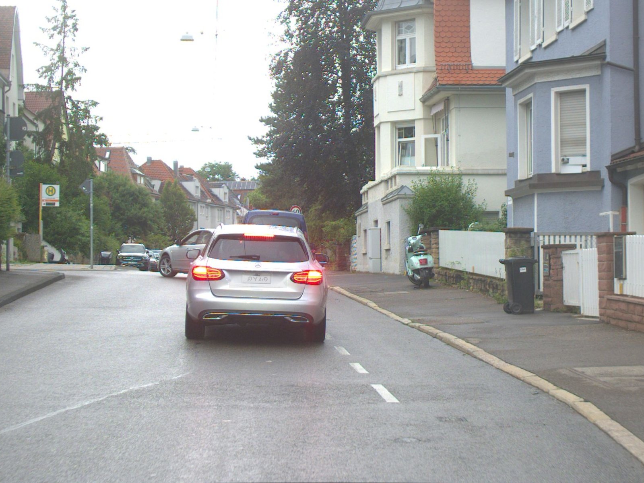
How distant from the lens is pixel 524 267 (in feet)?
73.3

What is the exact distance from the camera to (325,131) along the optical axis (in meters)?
52.3

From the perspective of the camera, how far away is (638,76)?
84.5 feet

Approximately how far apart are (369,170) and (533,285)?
30.0m

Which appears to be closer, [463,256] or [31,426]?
[31,426]

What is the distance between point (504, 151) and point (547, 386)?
28447 millimetres

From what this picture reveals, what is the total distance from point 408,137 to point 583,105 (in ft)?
57.3

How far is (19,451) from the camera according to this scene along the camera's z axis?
29.5 feet

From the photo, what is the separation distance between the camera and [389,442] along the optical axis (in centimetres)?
978

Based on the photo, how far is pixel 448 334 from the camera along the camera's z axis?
1871 centimetres

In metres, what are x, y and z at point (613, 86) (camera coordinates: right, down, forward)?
(5.59, -2.96, 26.48)

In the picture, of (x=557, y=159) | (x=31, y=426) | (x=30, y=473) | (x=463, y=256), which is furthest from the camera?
(x=463, y=256)

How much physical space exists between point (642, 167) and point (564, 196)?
211 centimetres

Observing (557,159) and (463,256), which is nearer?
(557,159)

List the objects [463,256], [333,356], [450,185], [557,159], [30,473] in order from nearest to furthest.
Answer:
[30,473]
[333,356]
[557,159]
[463,256]
[450,185]

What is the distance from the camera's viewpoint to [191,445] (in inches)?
369

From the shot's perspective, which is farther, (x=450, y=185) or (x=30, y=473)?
(x=450, y=185)

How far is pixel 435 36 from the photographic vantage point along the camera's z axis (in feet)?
143

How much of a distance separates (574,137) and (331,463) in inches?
762

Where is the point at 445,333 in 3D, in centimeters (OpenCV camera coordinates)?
(167, 125, 1872)

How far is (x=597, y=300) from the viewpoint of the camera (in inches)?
825

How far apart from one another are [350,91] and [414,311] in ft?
94.7

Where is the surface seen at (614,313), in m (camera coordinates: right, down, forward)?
(4.12, 1.01, 19.44)
